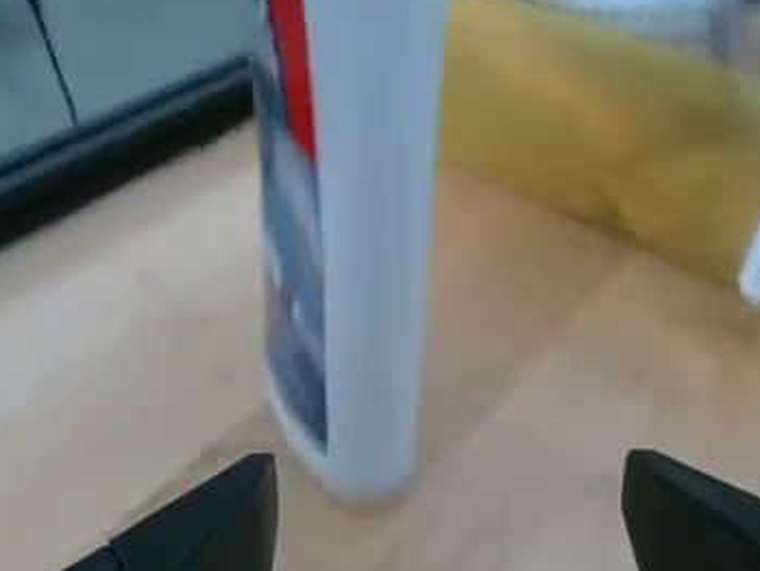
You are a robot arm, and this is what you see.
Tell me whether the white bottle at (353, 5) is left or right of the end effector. Left.
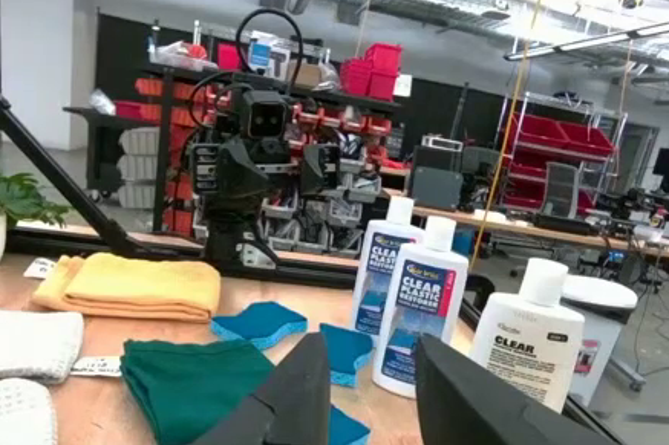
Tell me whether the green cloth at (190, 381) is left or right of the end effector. Left.
